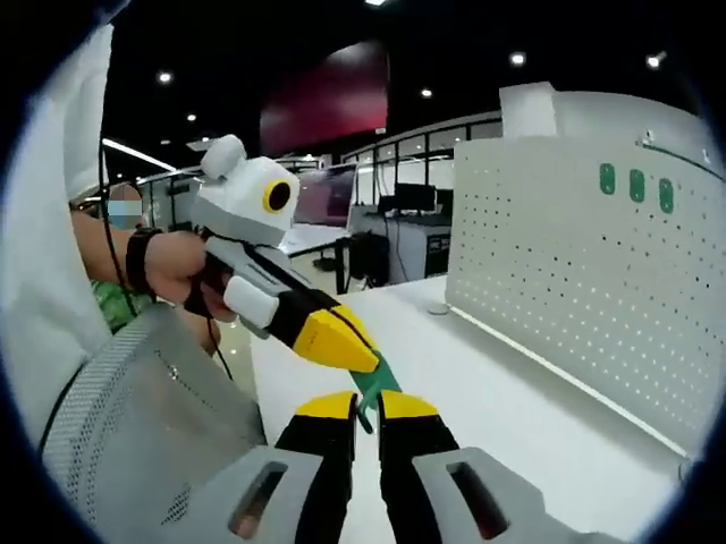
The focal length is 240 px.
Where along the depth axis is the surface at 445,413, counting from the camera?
25.6 cm

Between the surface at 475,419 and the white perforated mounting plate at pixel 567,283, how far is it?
24.1 cm

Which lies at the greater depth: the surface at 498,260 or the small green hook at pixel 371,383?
The surface at 498,260

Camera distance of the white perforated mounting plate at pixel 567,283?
27.0 cm

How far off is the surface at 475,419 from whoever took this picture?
23.8 cm

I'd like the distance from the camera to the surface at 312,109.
61.4 cm

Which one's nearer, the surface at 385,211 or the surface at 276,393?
The surface at 276,393

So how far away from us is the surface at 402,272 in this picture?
251.9 cm

